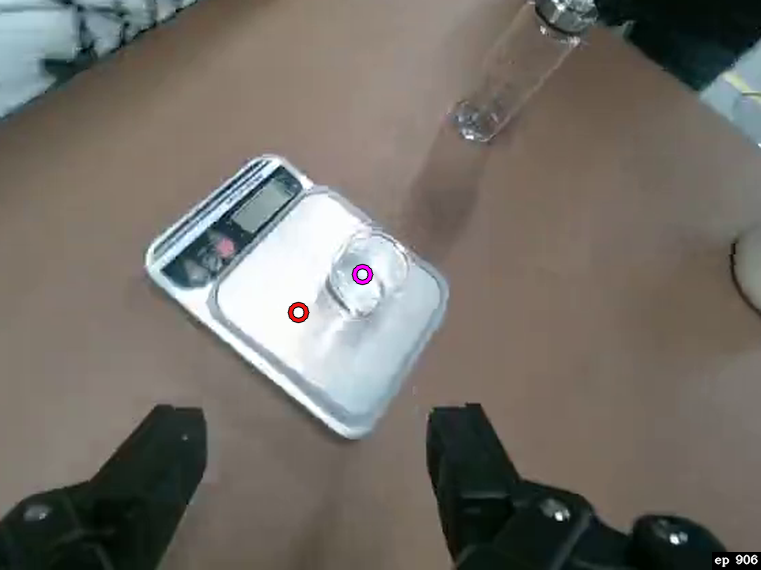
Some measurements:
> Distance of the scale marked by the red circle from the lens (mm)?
384 mm
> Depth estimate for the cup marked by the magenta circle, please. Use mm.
414 mm
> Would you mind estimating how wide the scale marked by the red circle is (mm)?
203 mm
